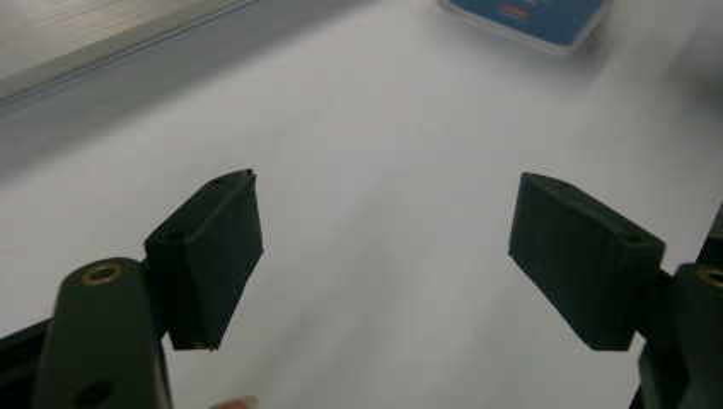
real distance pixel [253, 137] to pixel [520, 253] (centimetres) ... 15.0
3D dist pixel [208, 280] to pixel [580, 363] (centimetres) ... 16.3
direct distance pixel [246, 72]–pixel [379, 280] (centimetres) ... 14.9
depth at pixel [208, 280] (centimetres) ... 7.8
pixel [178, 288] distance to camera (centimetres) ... 7.3
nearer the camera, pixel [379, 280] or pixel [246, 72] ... pixel [379, 280]
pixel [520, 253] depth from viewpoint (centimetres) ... 10.3
